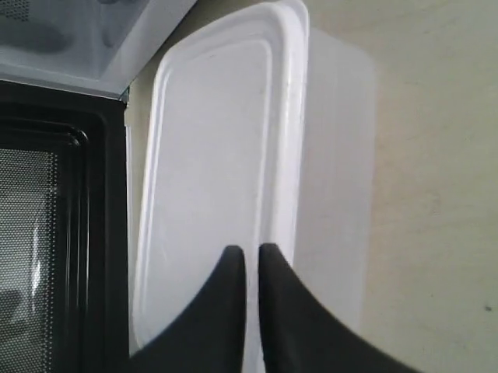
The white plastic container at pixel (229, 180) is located 6.0 cm from the end effector's fingertips.
